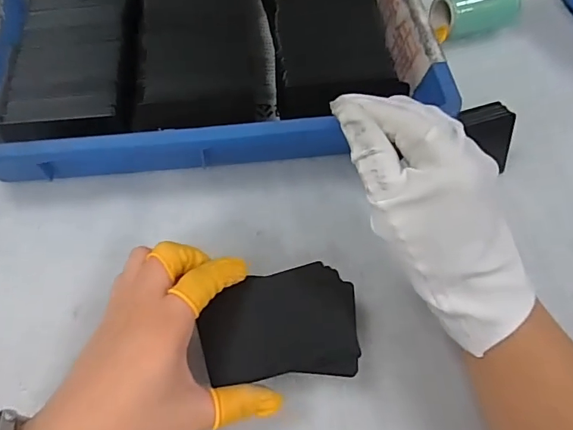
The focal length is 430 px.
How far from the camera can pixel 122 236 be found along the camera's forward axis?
0.318 metres

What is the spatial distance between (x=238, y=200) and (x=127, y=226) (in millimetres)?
90

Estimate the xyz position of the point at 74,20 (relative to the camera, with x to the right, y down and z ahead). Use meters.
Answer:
(-0.194, -0.177, 0.357)

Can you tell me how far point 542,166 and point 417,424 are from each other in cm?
22.1

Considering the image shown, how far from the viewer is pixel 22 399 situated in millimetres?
257

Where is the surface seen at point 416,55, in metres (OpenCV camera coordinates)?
(0.100, -0.126, 0.345)

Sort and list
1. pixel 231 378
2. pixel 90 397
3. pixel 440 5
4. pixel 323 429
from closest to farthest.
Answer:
1. pixel 90 397
2. pixel 231 378
3. pixel 323 429
4. pixel 440 5

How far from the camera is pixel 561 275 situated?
343mm

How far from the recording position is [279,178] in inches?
14.01

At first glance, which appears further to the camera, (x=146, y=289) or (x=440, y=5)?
(x=440, y=5)

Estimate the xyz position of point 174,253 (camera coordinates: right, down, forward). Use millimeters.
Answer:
(-65, 22, 241)

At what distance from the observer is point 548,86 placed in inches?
15.25

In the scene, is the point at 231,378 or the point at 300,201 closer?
the point at 231,378

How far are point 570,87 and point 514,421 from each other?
273 millimetres

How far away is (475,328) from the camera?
24.9 centimetres

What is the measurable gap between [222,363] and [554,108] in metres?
0.336

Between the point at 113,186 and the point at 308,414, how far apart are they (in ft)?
0.733

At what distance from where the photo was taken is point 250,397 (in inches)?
9.58

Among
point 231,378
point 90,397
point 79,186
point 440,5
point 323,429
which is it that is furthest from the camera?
point 440,5

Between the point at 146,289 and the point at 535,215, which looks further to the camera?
the point at 535,215

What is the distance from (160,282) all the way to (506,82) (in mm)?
338

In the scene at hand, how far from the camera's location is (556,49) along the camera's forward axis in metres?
0.405

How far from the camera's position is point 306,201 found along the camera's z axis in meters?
0.349
